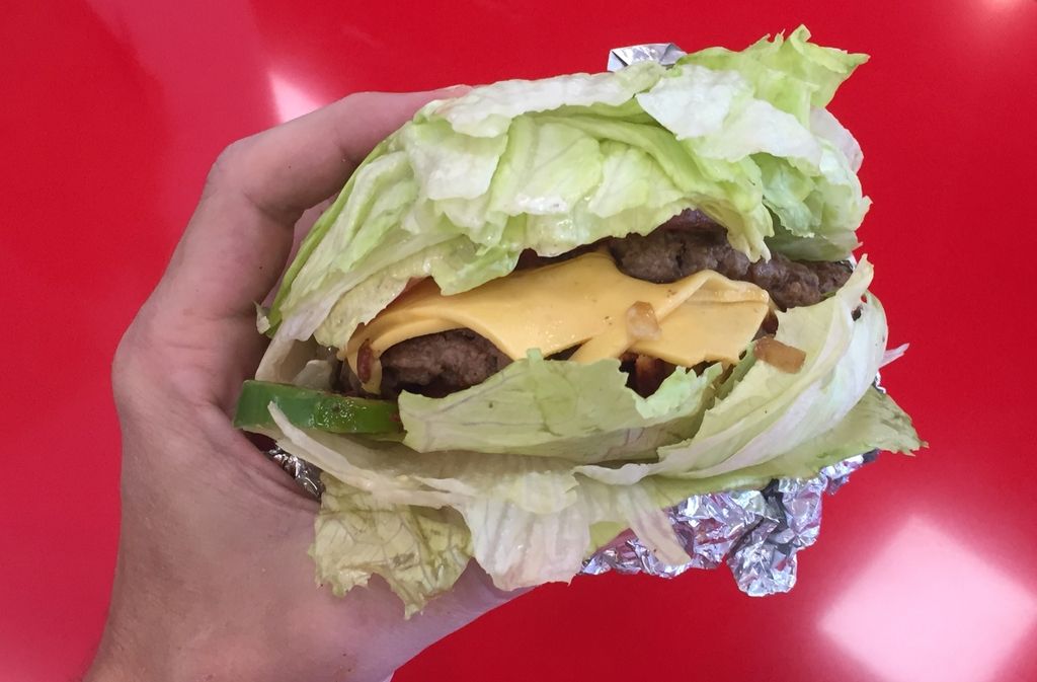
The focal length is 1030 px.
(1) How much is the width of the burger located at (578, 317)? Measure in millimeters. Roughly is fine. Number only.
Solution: 114
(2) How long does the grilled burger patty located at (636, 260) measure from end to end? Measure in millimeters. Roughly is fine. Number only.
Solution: 98
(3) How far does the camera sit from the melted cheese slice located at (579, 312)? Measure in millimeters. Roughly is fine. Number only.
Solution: 185
